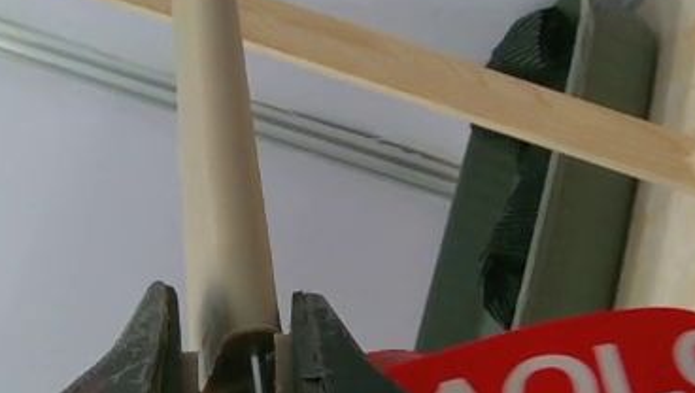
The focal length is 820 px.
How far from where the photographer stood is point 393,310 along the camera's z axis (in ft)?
2.988

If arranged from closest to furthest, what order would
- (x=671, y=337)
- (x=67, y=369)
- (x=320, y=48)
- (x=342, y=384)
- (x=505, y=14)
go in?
(x=342, y=384) < (x=671, y=337) < (x=320, y=48) < (x=505, y=14) < (x=67, y=369)

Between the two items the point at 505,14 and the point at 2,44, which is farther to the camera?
the point at 2,44

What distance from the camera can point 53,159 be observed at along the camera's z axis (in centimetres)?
89.2

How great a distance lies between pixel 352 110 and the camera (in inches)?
36.34

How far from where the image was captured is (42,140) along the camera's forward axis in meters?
0.896

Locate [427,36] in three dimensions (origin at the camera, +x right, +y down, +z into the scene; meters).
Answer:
(0.074, -0.150, 0.774)

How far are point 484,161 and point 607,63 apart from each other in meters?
0.237

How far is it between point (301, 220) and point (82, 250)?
24.4cm

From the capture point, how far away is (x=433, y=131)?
92.0 centimetres

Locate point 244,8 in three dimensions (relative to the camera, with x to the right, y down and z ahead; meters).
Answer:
(-0.047, -0.084, 0.363)

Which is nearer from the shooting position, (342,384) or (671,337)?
(342,384)

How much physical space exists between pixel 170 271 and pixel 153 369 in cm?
79.6

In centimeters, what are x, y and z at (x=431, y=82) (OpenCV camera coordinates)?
(3.7, -5.1, 37.0)

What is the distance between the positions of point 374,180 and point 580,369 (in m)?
0.759

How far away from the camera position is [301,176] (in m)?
0.946

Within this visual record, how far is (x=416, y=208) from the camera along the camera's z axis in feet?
3.154

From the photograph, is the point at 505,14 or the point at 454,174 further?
the point at 454,174

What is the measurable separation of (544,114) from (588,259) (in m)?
0.172

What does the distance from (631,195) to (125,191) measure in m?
0.559

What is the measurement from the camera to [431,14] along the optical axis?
743 mm

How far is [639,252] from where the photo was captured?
512mm

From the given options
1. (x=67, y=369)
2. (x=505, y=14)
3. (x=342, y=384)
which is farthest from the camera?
(x=67, y=369)
